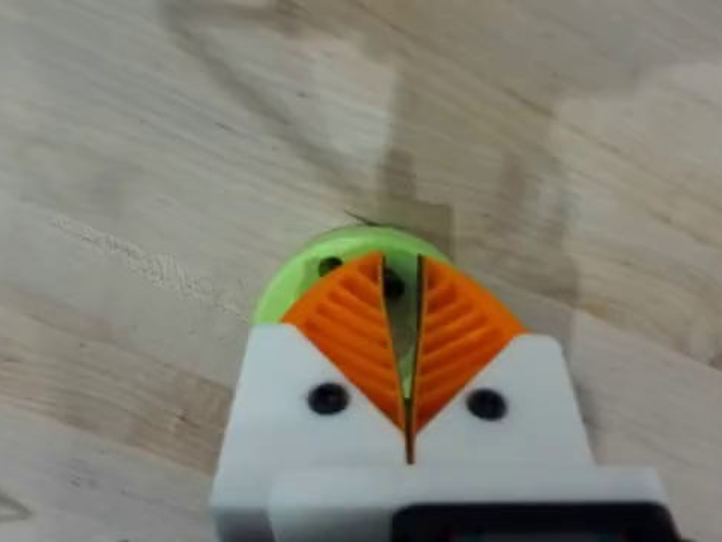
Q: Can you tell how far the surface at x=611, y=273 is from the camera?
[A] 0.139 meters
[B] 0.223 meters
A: [B] 0.223 meters
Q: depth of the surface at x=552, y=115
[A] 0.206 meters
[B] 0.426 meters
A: [A] 0.206 meters
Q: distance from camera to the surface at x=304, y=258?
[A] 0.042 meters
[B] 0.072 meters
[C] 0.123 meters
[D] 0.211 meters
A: [D] 0.211 meters
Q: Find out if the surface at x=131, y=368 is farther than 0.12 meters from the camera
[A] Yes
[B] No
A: [A] Yes
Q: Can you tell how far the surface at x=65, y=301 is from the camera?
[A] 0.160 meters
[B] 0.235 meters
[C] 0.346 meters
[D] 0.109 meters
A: [B] 0.235 meters
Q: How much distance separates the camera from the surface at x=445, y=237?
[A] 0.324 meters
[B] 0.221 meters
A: [B] 0.221 meters
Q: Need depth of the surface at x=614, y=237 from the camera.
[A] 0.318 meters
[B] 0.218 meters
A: [B] 0.218 meters
